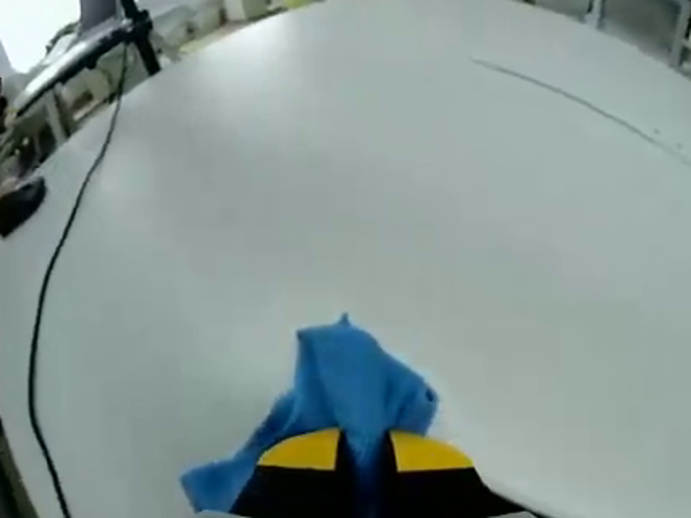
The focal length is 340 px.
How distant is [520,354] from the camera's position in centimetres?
13.9

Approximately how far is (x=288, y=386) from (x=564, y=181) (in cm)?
22.3

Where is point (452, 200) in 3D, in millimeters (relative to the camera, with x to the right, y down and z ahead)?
(65, -36, 199)

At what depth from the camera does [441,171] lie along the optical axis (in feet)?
0.706

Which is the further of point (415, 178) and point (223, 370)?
point (415, 178)

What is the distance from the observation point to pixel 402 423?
0.344ft

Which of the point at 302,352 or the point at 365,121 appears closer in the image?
the point at 302,352

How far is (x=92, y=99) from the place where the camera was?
8.844 feet

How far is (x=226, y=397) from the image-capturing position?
0.465 ft

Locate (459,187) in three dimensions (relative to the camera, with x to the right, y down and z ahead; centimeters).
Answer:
(7.2, -4.6, 20.5)

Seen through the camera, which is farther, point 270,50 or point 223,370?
point 270,50

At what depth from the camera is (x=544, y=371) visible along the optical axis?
13.2cm

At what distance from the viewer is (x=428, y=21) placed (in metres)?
0.451

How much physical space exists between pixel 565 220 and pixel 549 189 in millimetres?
28

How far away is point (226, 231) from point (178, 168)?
0.338ft

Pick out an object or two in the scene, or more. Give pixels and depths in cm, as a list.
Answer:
- blue cloth (357,386): 11.0 cm

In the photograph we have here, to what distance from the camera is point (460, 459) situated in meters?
0.079

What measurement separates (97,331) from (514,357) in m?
0.236
